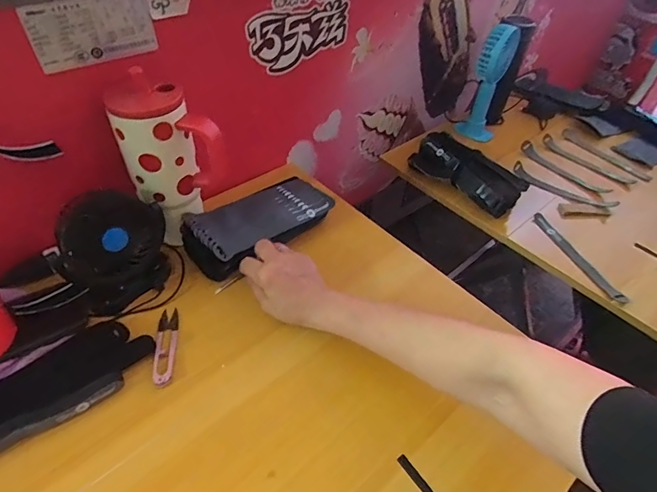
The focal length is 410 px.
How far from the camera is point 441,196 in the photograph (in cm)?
77.6

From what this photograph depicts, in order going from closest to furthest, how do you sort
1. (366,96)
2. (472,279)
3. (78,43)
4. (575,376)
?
(575,376), (78,43), (366,96), (472,279)

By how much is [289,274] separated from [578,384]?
29.9 cm

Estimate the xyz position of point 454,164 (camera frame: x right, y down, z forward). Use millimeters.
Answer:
(231, -150, 756)

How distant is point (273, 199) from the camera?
24.11 inches

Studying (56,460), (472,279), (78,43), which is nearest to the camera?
(56,460)

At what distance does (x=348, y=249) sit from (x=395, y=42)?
1.340 feet

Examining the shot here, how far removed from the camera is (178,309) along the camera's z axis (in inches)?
20.59

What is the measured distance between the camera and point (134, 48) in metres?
0.479

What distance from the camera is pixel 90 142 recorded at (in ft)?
1.605

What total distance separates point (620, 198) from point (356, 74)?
1.899 feet

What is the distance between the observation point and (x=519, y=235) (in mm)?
713

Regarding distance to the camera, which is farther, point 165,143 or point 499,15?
point 499,15

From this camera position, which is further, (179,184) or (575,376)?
(179,184)

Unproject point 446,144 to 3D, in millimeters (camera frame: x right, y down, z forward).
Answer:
(225, -194, 789)

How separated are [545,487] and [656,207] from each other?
0.704 meters

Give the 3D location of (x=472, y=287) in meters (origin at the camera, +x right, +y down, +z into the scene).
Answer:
(0.452, 0.129, 1.301)

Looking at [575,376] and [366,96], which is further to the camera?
[366,96]

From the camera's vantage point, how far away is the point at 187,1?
0.478 meters

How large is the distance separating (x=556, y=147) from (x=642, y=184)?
18.1cm

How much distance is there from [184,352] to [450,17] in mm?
756

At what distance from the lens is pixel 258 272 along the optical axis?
1.625 ft

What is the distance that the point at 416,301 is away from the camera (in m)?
0.541
